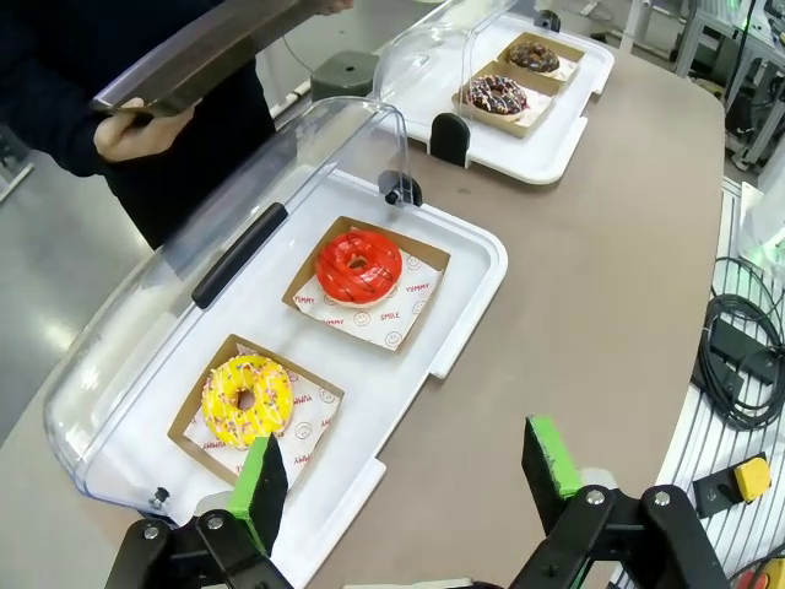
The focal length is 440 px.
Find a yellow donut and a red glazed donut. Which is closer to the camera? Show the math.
Yellow donut: pixel (254, 374), depth ≈ 41.6 cm
Red glazed donut: pixel (361, 264), depth ≈ 49.5 cm
Depths: 41.6 < 49.5
Closer: yellow donut
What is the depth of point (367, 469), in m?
0.385
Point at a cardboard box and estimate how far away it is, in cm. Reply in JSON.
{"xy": [191, 405], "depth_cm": 41.9}
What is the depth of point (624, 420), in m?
0.412
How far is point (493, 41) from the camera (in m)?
0.752
